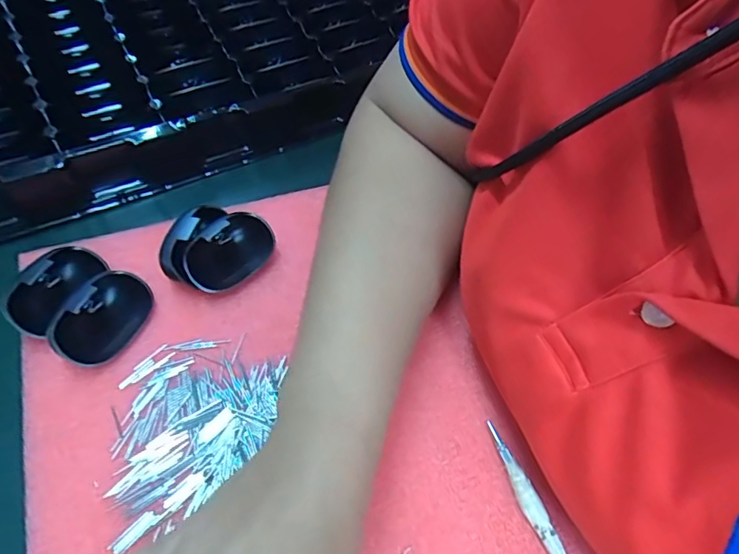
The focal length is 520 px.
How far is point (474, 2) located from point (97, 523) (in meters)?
0.307

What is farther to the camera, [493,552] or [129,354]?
[129,354]

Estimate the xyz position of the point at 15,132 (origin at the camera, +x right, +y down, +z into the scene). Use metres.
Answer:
(-0.267, -0.109, 0.416)

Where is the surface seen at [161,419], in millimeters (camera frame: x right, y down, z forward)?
(-112, 78, 288)

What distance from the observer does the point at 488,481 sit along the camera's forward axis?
270 mm

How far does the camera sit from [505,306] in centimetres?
22.4

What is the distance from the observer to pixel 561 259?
8.14 inches

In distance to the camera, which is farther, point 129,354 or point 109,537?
point 129,354

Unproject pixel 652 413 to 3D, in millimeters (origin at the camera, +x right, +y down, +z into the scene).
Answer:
(102, 49, 177)

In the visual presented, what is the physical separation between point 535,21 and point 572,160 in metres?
0.054

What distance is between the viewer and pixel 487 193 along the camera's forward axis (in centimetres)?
24.3

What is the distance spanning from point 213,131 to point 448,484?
0.292 metres

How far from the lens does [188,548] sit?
20.7 cm

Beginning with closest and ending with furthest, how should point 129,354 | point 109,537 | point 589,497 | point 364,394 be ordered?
point 589,497 < point 364,394 < point 109,537 < point 129,354

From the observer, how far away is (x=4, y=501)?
0.279 meters

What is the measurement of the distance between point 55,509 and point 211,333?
114 mm

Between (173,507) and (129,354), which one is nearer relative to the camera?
(173,507)

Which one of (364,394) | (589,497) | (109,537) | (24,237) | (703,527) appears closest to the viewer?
(703,527)

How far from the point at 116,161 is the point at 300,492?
0.273 metres

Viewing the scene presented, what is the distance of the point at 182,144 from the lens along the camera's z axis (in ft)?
1.259

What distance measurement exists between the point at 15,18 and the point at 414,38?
1.236ft

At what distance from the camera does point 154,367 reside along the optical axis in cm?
30.5

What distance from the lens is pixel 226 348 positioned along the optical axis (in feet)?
1.031
